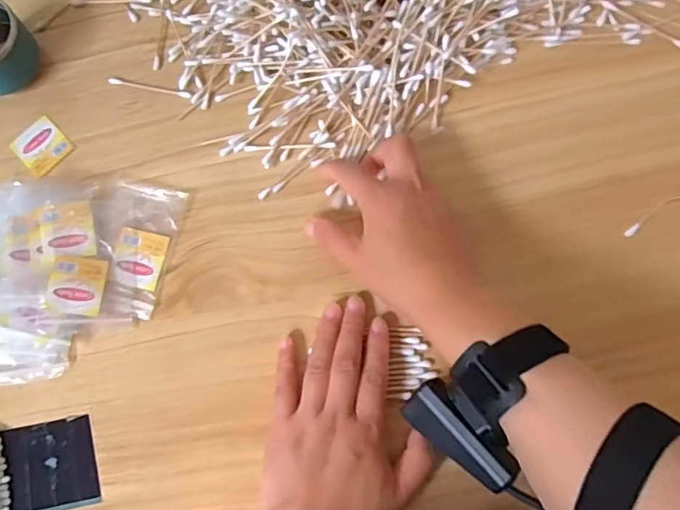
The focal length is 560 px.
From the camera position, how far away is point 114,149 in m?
0.426

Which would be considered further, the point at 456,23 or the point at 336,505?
the point at 456,23

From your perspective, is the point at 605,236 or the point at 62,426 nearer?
the point at 62,426

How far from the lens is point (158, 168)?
0.425m

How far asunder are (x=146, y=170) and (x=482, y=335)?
27.6 cm

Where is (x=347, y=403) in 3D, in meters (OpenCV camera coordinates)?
(0.002, 0.097, 0.371)

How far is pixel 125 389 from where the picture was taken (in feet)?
1.284

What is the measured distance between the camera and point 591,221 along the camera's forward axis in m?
0.429

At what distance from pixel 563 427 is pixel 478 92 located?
0.264m

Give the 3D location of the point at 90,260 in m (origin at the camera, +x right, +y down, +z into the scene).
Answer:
(-0.190, 0.004, 0.399)

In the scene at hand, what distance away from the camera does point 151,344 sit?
396 mm

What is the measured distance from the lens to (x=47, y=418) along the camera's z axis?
38.4 centimetres

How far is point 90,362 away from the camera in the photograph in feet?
1.289

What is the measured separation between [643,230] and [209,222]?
31.4 cm

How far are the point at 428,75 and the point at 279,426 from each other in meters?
0.282

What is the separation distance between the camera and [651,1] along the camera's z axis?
0.472 metres

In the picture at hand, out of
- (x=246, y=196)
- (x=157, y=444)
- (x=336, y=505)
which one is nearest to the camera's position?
(x=336, y=505)

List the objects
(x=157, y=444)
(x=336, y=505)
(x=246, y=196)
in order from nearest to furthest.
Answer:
(x=336, y=505), (x=157, y=444), (x=246, y=196)

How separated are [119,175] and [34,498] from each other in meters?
0.242

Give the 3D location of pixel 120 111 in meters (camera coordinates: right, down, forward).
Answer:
(-0.183, -0.119, 0.436)

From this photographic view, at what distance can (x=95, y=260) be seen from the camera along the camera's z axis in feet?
1.314

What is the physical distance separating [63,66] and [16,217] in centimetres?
14.3
